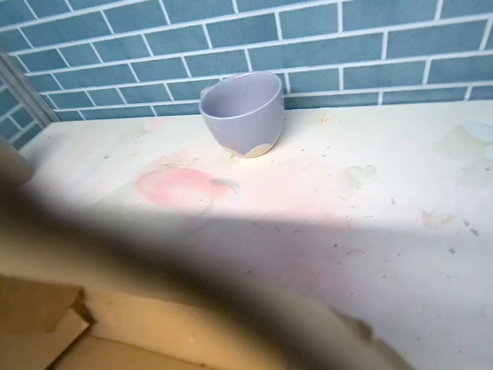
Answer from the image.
The purple cup — how wide is it in reality?
1. 59 mm 2. 18 mm 3. 33 mm 4. 107 mm
4
Depth to the purple cup, please.
1. 445 mm 2. 216 mm
1
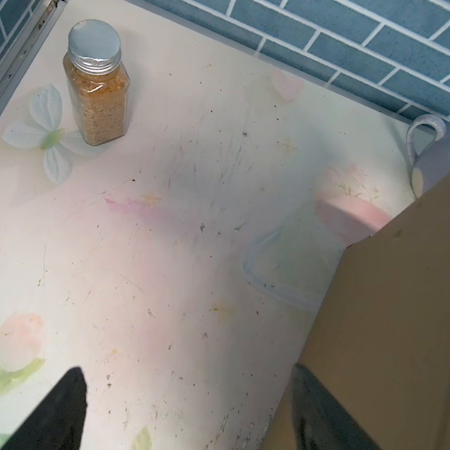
The spice jar — how wide is it in reality?
1. 52 mm 2. 30 mm 3. 17 mm 4. 10 mm
1
Depth to the lid located at <94, 40>, please.
1. 25 mm 2. 55 mm 3. 118 mm 4. 254 mm
4
